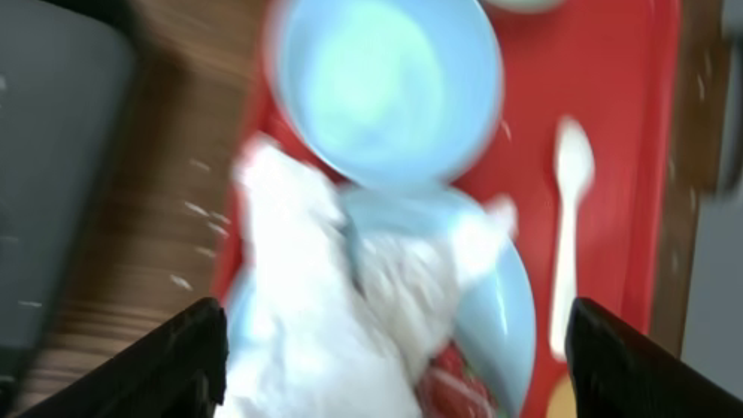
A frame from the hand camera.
In a horizontally flipped print of this photo, which half, left or right, should you tell a friend to check for the part of the red tray seen at (587, 51)? left
When the red tray seen at (587, 51) is dragged toward the photo's centre, which side of it leads, right or left? left
